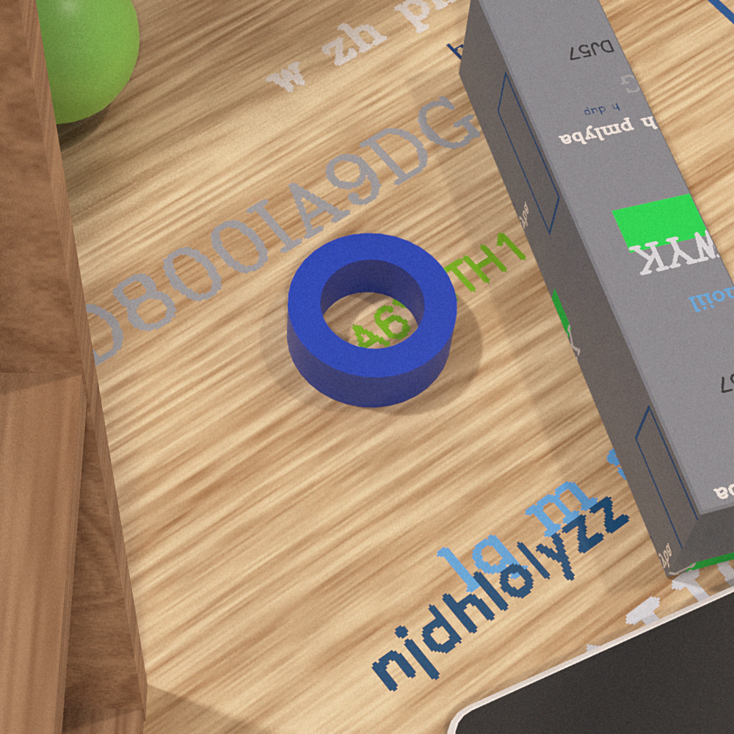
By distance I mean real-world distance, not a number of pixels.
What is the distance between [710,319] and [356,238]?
0.371 feet

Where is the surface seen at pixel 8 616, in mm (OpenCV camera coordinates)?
(-59, 41, 279)

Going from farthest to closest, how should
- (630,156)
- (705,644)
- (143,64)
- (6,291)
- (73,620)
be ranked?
(143,64)
(630,156)
(705,644)
(73,620)
(6,291)

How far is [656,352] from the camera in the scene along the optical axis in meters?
0.49

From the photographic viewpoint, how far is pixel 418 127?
0.58 metres

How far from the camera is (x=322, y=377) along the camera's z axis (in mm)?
518

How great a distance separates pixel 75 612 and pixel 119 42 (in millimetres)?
212

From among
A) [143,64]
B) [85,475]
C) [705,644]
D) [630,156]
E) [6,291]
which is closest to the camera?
[6,291]

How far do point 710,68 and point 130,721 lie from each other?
306 millimetres

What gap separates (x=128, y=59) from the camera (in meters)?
0.55

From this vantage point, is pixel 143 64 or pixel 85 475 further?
pixel 143 64

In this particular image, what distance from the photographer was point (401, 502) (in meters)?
0.51

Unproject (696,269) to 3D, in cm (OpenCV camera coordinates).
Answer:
(9.7, -2.9, 50.2)

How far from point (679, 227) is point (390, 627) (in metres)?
0.15

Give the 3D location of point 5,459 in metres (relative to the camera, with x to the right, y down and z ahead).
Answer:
(-0.062, 0.016, 0.293)

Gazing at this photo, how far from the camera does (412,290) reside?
532mm

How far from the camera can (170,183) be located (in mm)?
562

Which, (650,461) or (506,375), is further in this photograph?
(506,375)

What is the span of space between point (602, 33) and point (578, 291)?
0.09 metres

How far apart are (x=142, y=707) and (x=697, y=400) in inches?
6.91

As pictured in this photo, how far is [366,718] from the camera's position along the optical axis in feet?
1.56

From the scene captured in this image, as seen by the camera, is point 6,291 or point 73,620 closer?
point 6,291

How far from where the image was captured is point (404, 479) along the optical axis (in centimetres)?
51.3
